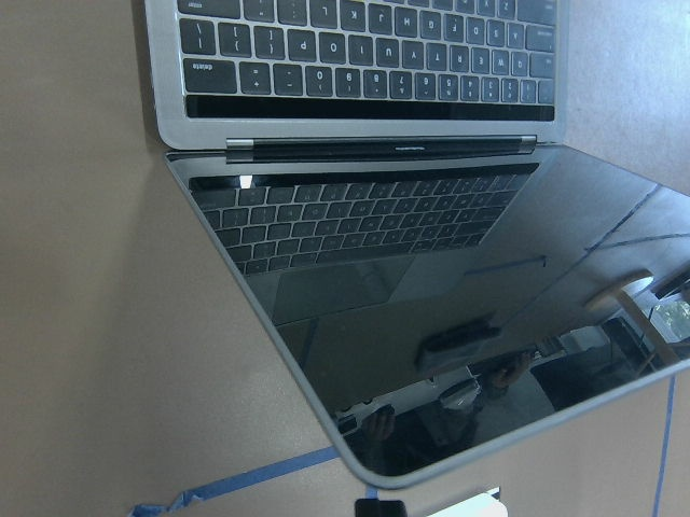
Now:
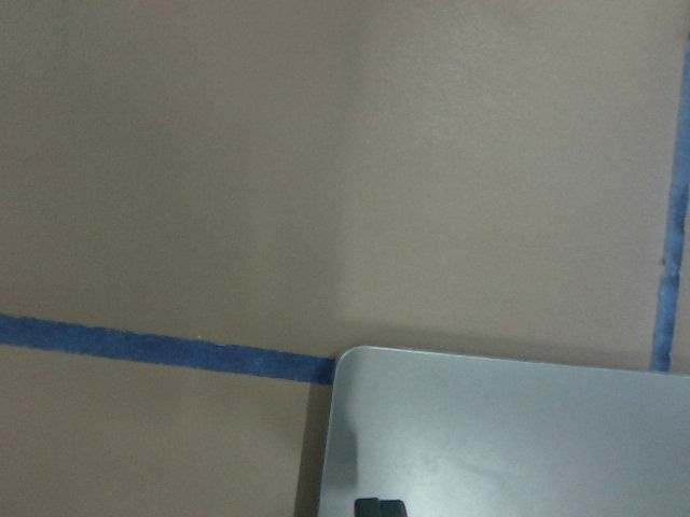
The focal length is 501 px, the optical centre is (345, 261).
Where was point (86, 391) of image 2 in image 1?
out of view
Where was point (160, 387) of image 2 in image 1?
out of view
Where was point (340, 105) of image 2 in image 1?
out of view
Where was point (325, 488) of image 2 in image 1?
out of view
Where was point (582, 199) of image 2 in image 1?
out of view
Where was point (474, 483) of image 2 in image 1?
out of view
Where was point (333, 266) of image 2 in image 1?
out of view
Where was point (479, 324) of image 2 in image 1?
out of view
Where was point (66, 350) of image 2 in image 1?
out of view
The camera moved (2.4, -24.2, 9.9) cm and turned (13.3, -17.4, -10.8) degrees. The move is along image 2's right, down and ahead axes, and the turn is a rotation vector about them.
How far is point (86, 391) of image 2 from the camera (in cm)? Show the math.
Same point in image 1: out of view, so can't triangulate
Estimated depth ≈ 17.0 cm
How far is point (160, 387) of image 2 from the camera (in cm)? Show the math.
Same point in image 1: out of view, so can't triangulate
Estimated depth ≈ 17.5 cm
